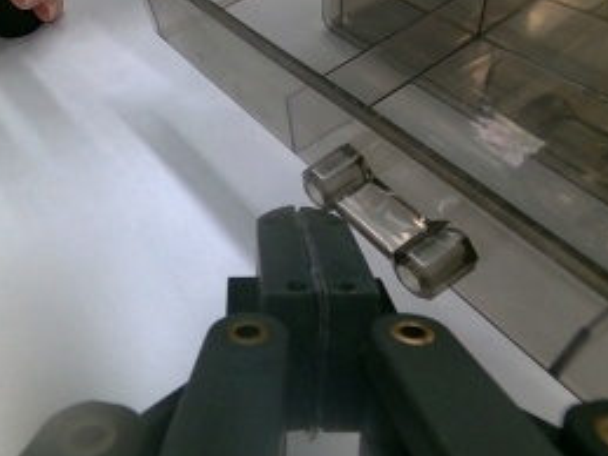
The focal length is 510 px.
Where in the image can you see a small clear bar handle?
(388,222)

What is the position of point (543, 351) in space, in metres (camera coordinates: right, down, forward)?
(0.038, 0.020, 0.085)

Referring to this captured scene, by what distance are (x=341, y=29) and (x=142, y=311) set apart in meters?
0.145

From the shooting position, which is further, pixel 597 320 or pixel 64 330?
pixel 64 330

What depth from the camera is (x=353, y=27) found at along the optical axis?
21.4 centimetres

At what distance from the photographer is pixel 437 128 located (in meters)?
0.178

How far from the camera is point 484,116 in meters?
0.180

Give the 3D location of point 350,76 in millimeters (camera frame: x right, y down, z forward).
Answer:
(18, -59, 199)

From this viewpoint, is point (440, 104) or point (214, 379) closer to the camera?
point (214, 379)

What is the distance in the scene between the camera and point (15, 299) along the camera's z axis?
14.1 cm

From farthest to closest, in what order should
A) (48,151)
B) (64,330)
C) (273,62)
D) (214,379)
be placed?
1. (48,151)
2. (64,330)
3. (273,62)
4. (214,379)

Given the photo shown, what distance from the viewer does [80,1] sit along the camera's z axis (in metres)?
0.253

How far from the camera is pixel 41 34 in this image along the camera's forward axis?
235 mm

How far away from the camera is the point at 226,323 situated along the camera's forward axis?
7.2 cm

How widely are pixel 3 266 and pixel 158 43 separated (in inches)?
4.86

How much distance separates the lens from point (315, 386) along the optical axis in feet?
0.256

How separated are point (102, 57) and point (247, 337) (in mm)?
191
